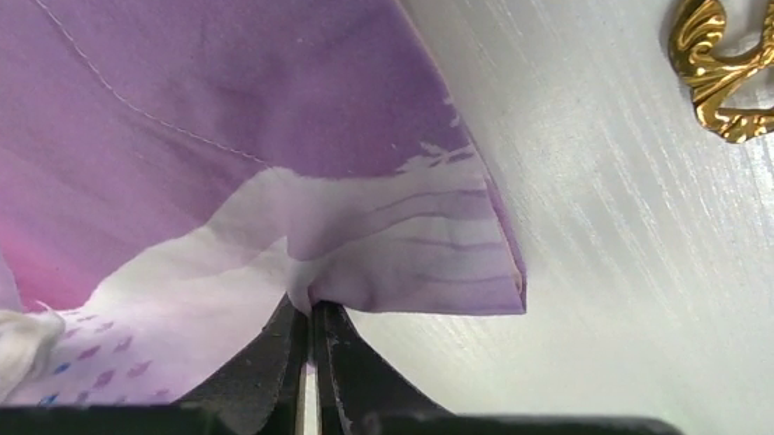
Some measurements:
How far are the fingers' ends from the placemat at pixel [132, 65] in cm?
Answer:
About 7.8 centimetres from the placemat at pixel [132, 65].
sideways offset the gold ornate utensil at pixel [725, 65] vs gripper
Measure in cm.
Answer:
My estimate is 5.7 centimetres to the right.
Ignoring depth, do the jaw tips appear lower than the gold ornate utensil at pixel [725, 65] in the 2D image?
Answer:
Yes.
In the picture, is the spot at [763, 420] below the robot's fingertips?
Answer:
Yes.
